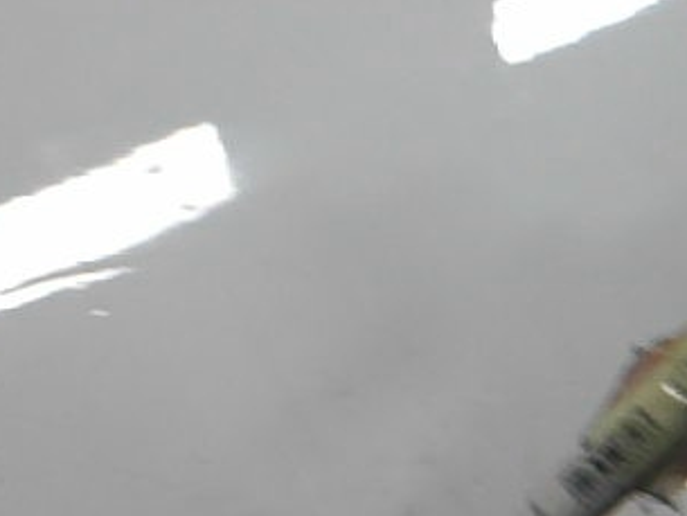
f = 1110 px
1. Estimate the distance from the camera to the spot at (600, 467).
23.3 centimetres
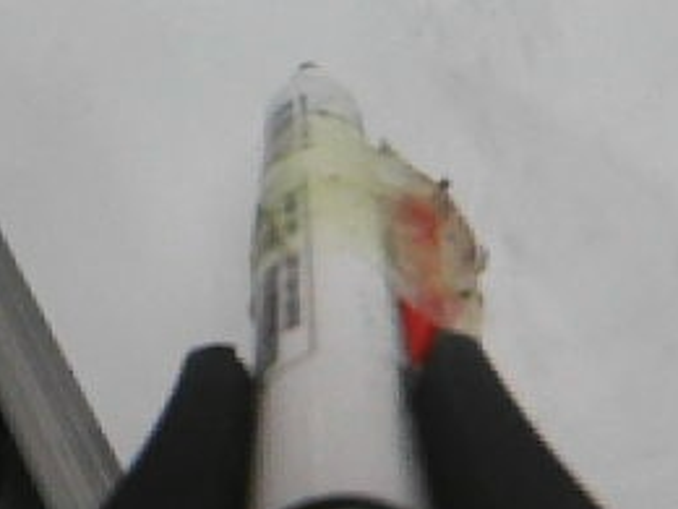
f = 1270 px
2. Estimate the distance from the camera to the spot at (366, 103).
27.4 centimetres
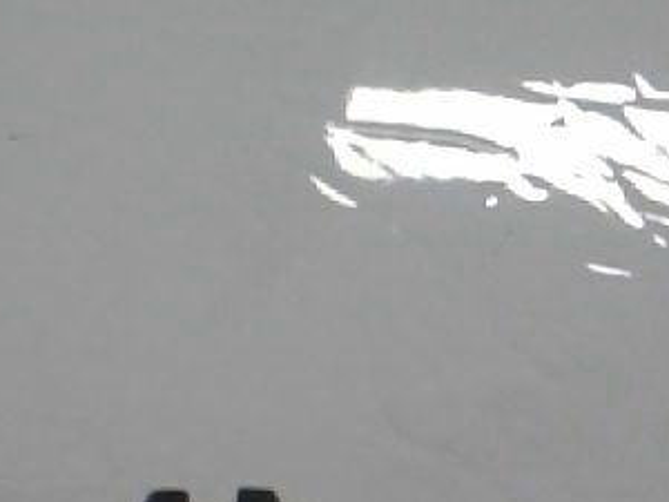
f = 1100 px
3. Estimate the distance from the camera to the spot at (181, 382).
23.1 centimetres
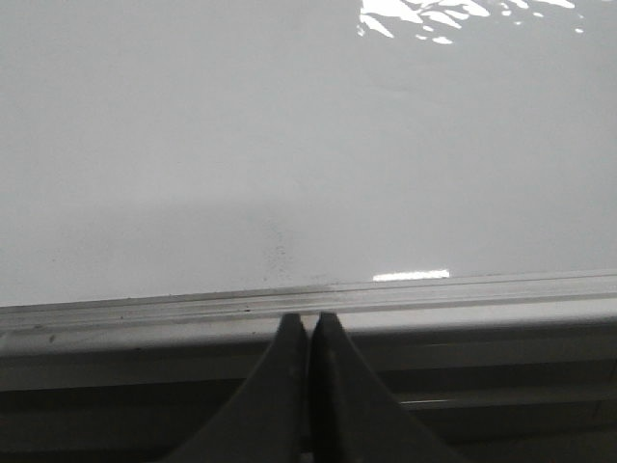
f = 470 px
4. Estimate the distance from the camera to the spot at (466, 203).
18.7 centimetres
